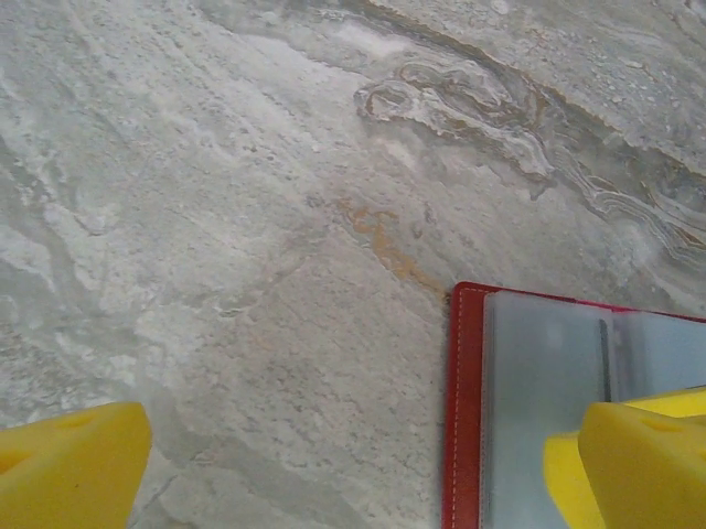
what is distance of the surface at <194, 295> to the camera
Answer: 0.172 meters
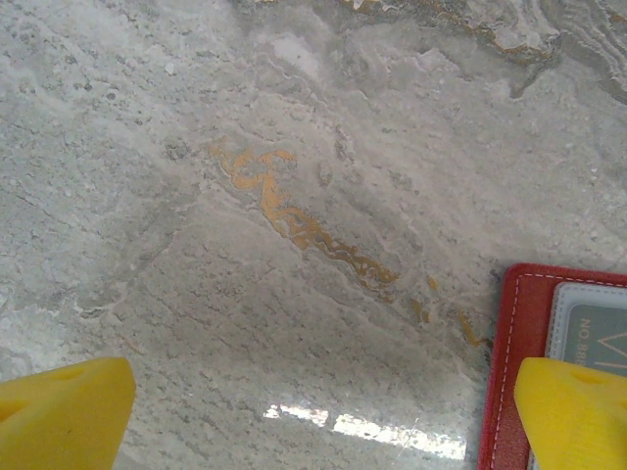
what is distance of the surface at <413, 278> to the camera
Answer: 0.120 meters
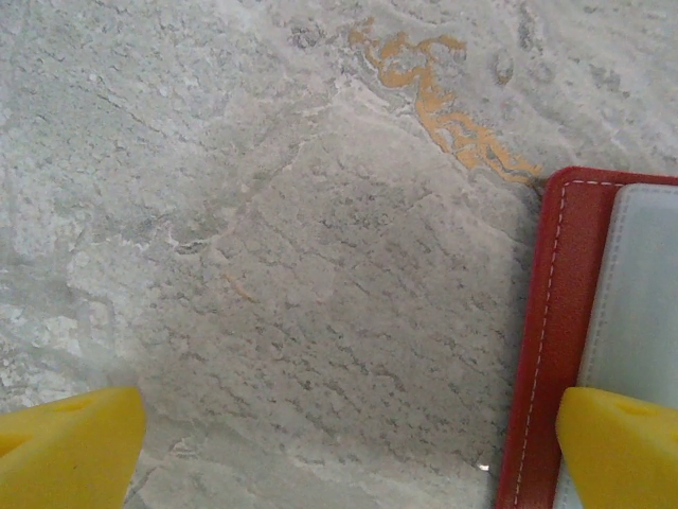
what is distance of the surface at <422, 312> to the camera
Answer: 0.103 meters
